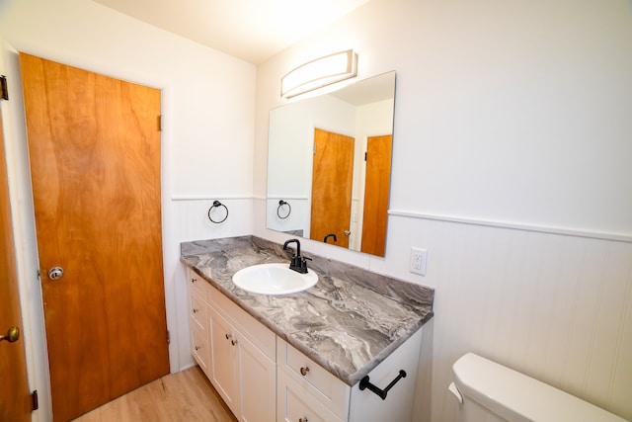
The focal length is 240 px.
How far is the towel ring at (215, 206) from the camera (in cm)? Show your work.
Edges: (218, 200), (218, 224)
Physical size ≈ 18.8 cm
Size in pixels = 224 − 200 = 24 px
Distance from the camera = focal length × physical size ÷ size in pixels = 240 × 18.8 ÷ 24 = 188.0 cm
